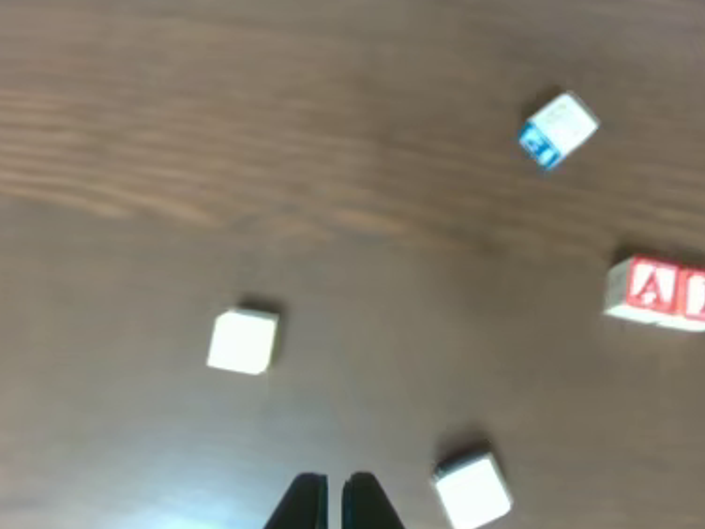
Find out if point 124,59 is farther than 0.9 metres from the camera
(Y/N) N
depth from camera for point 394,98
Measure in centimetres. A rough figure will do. Its depth is about 41 centimetres.
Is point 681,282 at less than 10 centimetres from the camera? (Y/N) N
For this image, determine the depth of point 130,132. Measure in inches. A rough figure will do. It's about 16 inches away.
